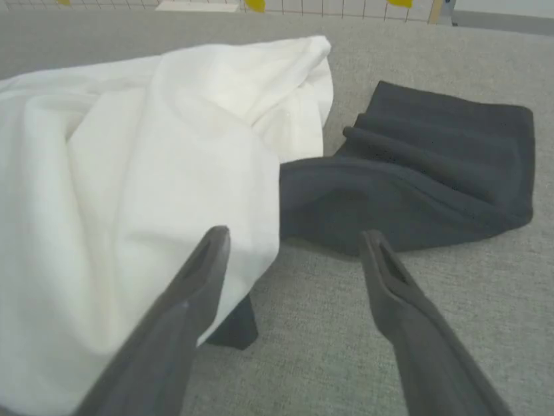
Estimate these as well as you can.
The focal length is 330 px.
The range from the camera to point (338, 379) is 13.7 centimeters.
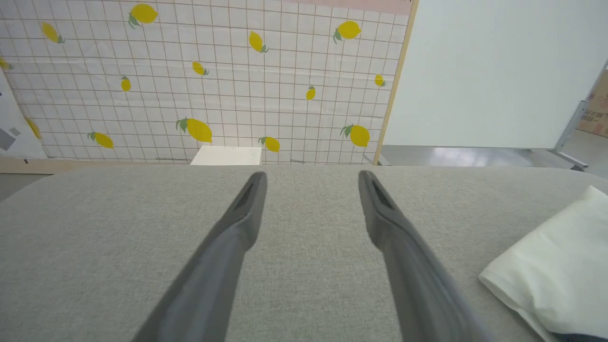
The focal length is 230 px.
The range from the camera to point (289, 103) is 77.6 centimeters.
